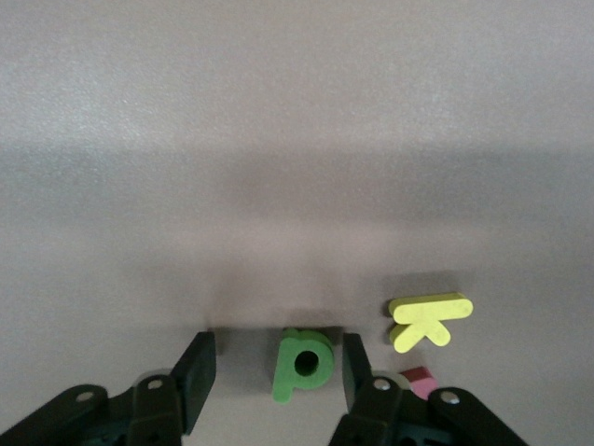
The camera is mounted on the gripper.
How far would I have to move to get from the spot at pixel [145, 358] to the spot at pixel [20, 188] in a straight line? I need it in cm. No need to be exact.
9 cm
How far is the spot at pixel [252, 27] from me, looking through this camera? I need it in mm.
134 mm
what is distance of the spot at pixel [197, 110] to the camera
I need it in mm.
139 mm
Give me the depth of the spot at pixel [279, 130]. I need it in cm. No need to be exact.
14 cm
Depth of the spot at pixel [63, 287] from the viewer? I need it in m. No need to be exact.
0.15 m
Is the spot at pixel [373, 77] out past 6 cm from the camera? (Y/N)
Y
